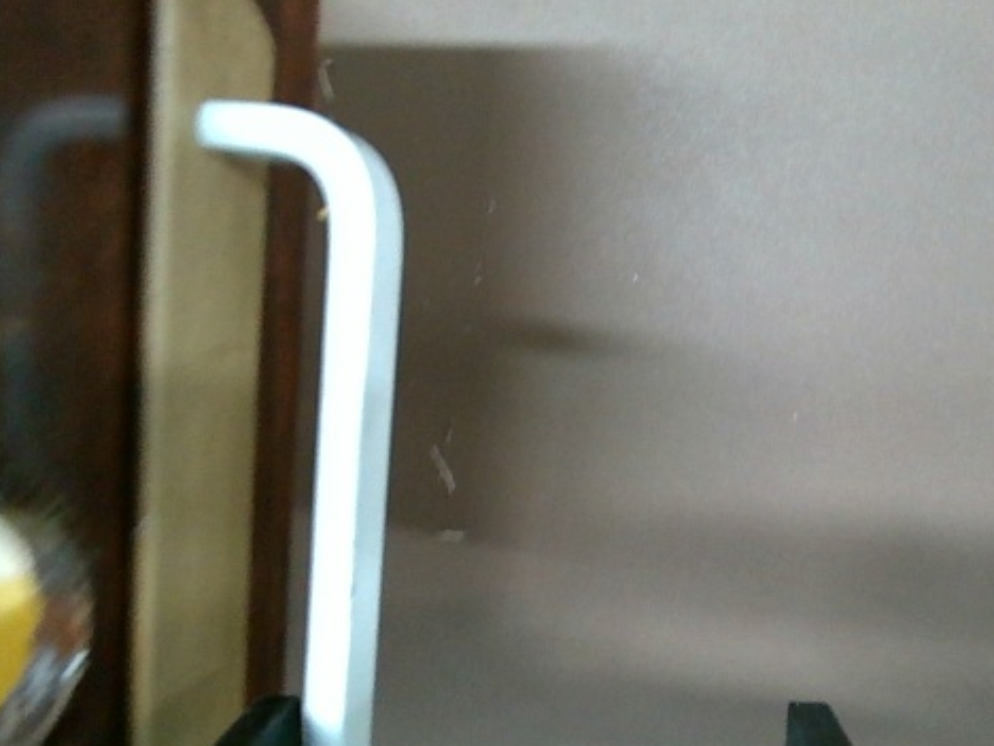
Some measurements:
Is the handle at [351, 528] positioned less than 0.9 in from the arm's fingertips?
(A) Yes (B) No
Answer: B
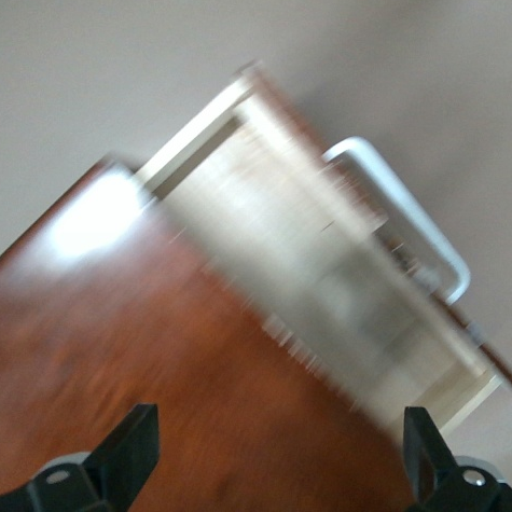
Is the drawer at [327, 275] positioned less than 5 in from the arm's fingertips?
(A) No (B) Yes
Answer: A
